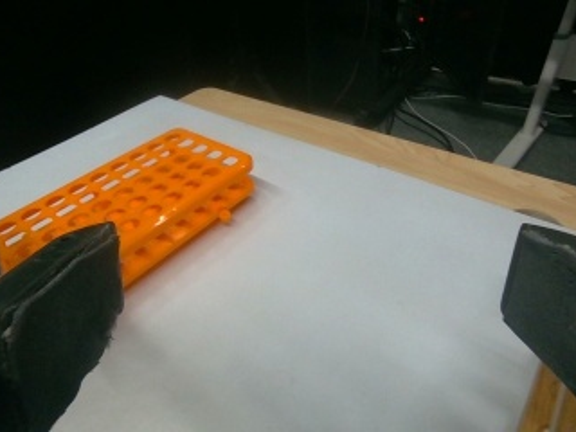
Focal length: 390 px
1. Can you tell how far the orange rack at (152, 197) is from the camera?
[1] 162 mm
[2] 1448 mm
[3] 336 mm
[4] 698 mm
3
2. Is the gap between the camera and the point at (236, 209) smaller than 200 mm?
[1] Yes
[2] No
2
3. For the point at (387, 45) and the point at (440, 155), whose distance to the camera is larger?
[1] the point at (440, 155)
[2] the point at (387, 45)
2
